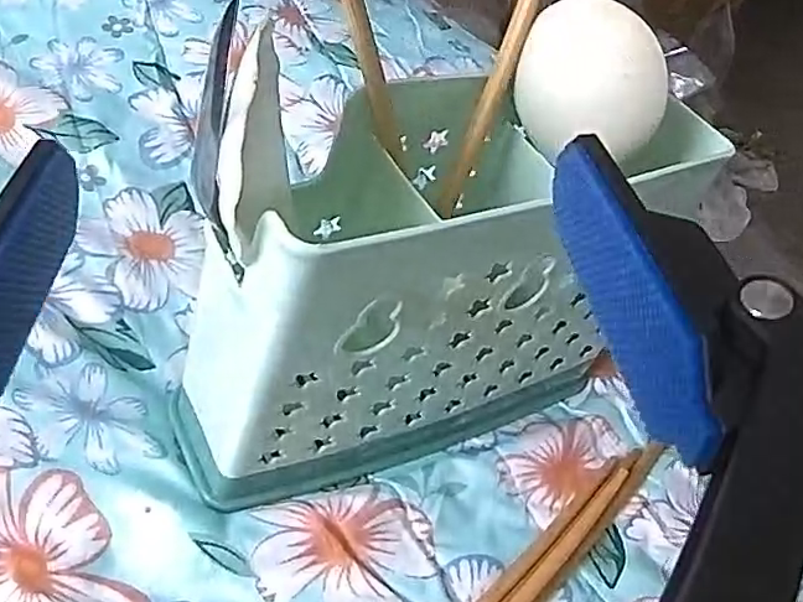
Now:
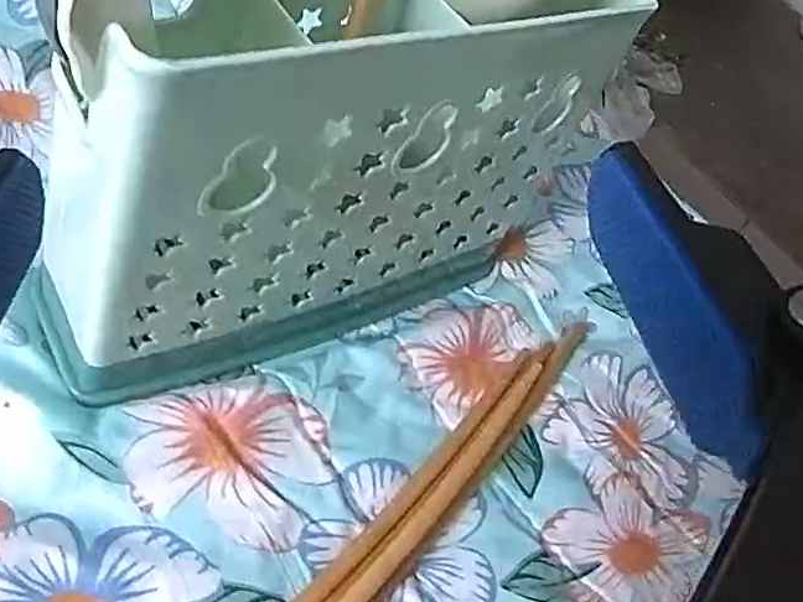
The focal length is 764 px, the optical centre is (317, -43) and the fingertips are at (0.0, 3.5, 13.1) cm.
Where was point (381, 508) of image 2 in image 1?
[477, 597]
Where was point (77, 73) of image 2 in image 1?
[236, 249]
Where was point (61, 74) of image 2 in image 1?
[213, 239]
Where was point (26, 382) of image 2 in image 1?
[165, 490]
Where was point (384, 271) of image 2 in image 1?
[488, 393]
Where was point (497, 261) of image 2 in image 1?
[590, 378]
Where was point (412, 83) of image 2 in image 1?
[517, 242]
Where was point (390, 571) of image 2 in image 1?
out of view
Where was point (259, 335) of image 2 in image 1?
[373, 449]
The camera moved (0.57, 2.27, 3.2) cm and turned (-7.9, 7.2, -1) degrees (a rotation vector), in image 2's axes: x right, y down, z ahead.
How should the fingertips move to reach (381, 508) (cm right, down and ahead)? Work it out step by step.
Same point in image 1: (477, 597)
Lens distortion: too large to triangulate
Estimated depth ≈ 19.8 cm
Right of the camera ≈ 2.0 cm
Down from the camera ≈ 17.8 cm
Offset = (right, down, depth) - fingertips = (2.0, 17.8, 19.8) - (0.0, 3.5, 13.1) = (2.0, 14.3, 6.7) cm
Would the fingertips close on that exact spot? no
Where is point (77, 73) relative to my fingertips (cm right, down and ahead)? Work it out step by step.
Same point in image 1: (236, 249)
Lens distortion: too large to triangulate
Estimated depth ≈ 15.3 cm
Right of the camera ≈ -5.0 cm
Down from the camera ≈ 2.4 cm
Offset = (right, down, depth) - fingertips = (-5.0, 2.4, 15.3) - (0.0, 3.5, 13.1) = (-5.0, -1.1, 2.2) cm
Would the fingertips close on that exact spot? no
